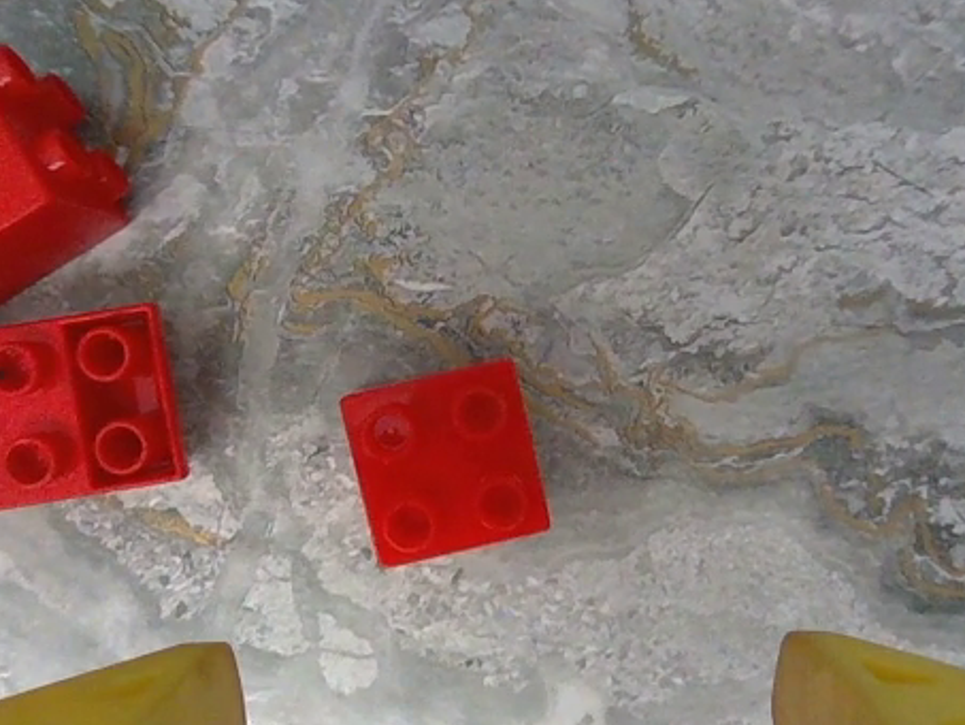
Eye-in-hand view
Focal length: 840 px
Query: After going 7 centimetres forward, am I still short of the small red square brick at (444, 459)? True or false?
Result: false
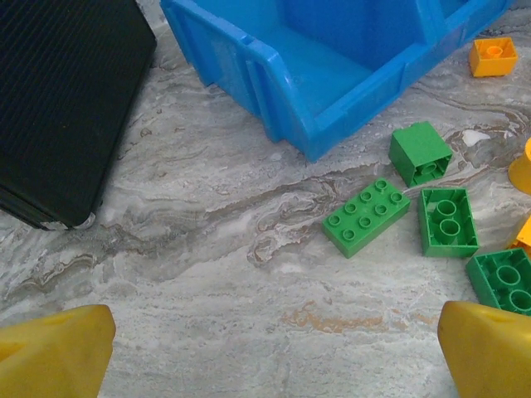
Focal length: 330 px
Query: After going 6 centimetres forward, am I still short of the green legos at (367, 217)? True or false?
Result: true
